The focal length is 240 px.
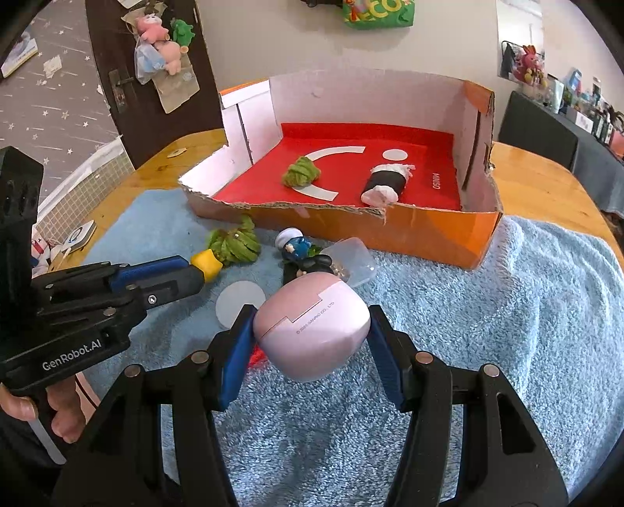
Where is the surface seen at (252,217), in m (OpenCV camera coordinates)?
(-0.045, -0.025, 0.185)

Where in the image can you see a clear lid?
[353, 261]

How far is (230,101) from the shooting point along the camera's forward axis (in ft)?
0.787

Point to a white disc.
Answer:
(240, 304)

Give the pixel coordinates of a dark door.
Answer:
[129,78]

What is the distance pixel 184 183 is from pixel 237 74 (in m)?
1.530

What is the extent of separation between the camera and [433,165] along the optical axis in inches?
9.73

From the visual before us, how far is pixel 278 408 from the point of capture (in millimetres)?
110

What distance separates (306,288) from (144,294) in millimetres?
87

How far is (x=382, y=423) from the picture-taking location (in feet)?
0.315

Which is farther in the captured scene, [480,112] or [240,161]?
[240,161]

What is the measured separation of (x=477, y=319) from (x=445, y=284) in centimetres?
3.4

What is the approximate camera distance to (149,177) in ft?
1.314

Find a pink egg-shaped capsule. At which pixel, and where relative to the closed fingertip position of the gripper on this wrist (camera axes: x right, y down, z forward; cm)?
[312, 332], offset (0.0, -0.3, -3.6)

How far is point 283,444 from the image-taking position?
9.5cm

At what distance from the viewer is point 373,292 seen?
0.152 metres

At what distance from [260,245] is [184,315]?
81 millimetres

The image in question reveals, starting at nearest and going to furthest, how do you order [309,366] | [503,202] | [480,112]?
1. [309,366]
2. [480,112]
3. [503,202]

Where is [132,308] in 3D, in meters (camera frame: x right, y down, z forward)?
(-0.083, 0.028, 0.087)

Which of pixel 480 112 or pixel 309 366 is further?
pixel 480 112

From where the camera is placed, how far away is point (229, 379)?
0.236 ft
